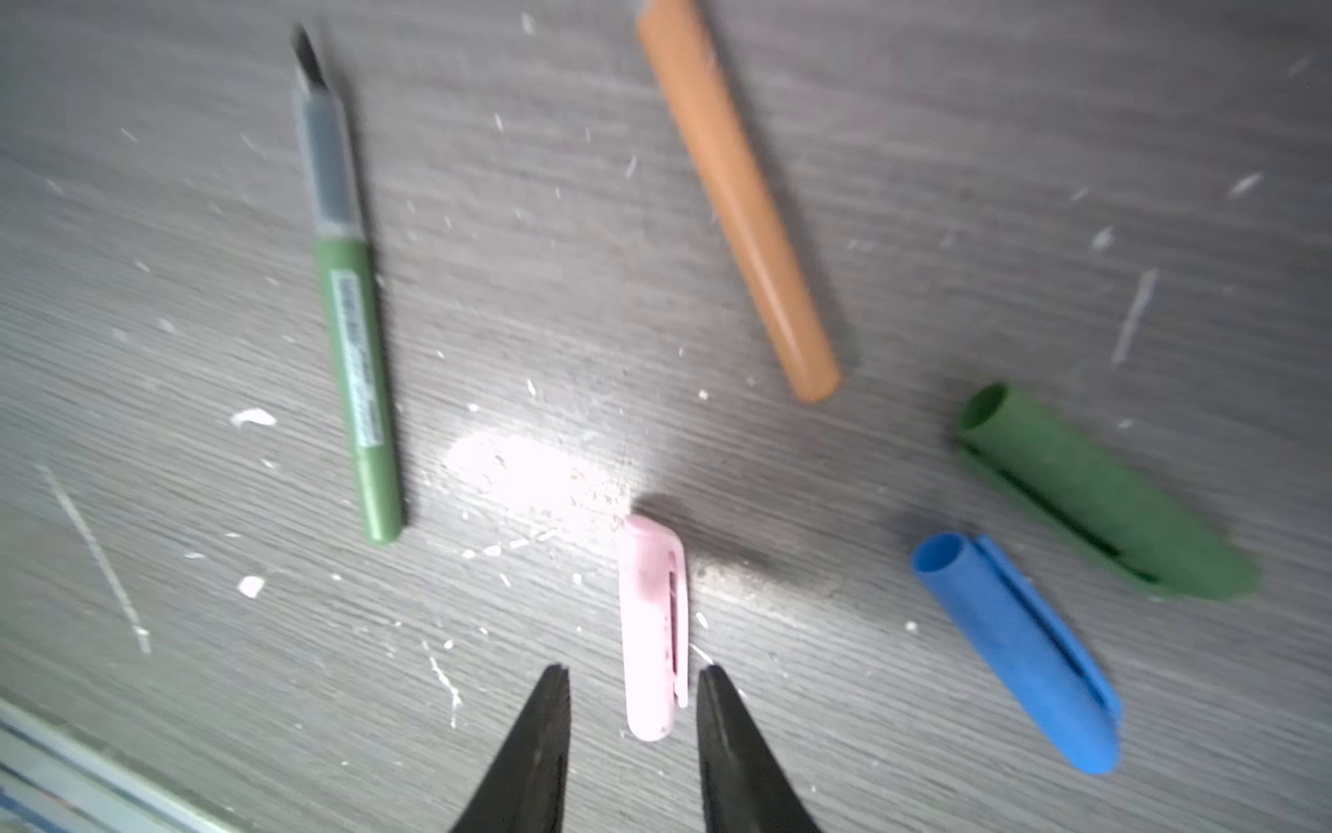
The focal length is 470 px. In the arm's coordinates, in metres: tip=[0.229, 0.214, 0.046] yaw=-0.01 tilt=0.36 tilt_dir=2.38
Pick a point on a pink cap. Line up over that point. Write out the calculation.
Pink cap: at (654, 597)
Going straight down, the gripper lands at: (659, 602)
Offset right in the picture ≈ -0.002 m
Offset up in the picture ≈ 0.001 m
Picture right, in the arm's axes = (cos(yaw), sin(yaw)) = (cos(-0.01), sin(-0.01)) = (1.000, -0.010)
Picture up, in the arm's axes = (-sin(yaw), cos(yaw)) = (0.010, 1.000)
Move = offset right × picture right + offset up × picture up = -0.002 × (1.000, -0.010) + 0.001 × (0.010, 1.000) = (-0.002, 0.001) m
New position = tip + move = (0.229, 0.214) + (-0.002, 0.001) = (0.227, 0.215) m
Distance to move = √((-0.002)² + 0.001²) = 0.002 m
Already lined up (within 0.02 m)? 0.002 < 0.02, so yes
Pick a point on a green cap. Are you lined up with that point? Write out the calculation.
Green cap: at (1093, 498)
Going straight down, the gripper lands at: (659, 602)
Offset right in the picture ≈ 0.086 m
Offset up in the picture ≈ 0.036 m
Picture right, in the arm's axes = (cos(yaw), sin(yaw)) = (cos(-0.01), sin(-0.01)) = (1.000, -0.010)
Picture up, in the arm's axes = (-sin(yaw), cos(yaw)) = (0.010, 1.000)
Move = offset right × picture right + offset up × picture up = 0.086 × (1.000, -0.010) + 0.036 × (0.010, 1.000) = (0.086, 0.035) m
New position = tip + move = (0.229, 0.214) + (0.086, 0.035) = (0.315, 0.249) m
Distance to move = √(0.086² + 0.035²) = 0.093 m
Lined up (within 0.02 m)? 0.093 ≥ 0.02, so no
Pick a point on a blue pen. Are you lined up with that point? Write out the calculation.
Blue pen: at (1024, 640)
Going straight down, the gripper lands at: (659, 602)
Offset right in the picture ≈ 0.080 m
Offset up in the picture ≈ 0.004 m
Picture right, in the arm's axes = (cos(yaw), sin(yaw)) = (cos(-0.01), sin(-0.01)) = (1.000, -0.010)
Picture up, in the arm's axes = (-sin(yaw), cos(yaw)) = (0.010, 1.000)
Move = offset right × picture right + offset up × picture up = 0.080 × (1.000, -0.010) + 0.004 × (0.010, 1.000) = (0.080, 0.003) m
New position = tip + move = (0.229, 0.214) + (0.080, 0.003) = (0.309, 0.217) m
Distance to move = √(0.080² + 0.003²) = 0.080 m
Lined up (within 0.02 m)? 0.080 ≥ 0.02, so no
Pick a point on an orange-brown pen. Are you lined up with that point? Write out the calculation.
Orange-brown pen: at (673, 32)
Going straight down, the gripper lands at: (659, 602)
Offset right in the picture ≈ 0.003 m
Offset up in the picture ≈ 0.118 m
Picture right, in the arm's axes = (cos(yaw), sin(yaw)) = (cos(-0.01), sin(-0.01)) = (1.000, -0.010)
Picture up, in the arm's axes = (-sin(yaw), cos(yaw)) = (0.010, 1.000)
Move = offset right × picture right + offset up × picture up = 0.003 × (1.000, -0.010) + 0.118 × (0.010, 1.000) = (0.004, 0.118) m
New position = tip + move = (0.229, 0.214) + (0.004, 0.118) = (0.233, 0.332) m
Distance to move = √(0.004² + 0.118²) = 0.118 m
Lined up (within 0.02 m)? 0.118 ≥ 0.02, so no
